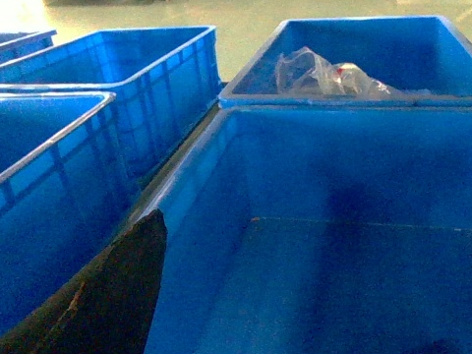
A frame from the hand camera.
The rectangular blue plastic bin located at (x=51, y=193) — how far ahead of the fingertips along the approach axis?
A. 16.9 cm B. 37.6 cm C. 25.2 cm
C. 25.2 cm

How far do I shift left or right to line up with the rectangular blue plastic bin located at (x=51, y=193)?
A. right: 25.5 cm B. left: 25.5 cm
B. left: 25.5 cm

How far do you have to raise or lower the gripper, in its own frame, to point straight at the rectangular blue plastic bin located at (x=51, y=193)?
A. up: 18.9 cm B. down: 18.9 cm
B. down: 18.9 cm

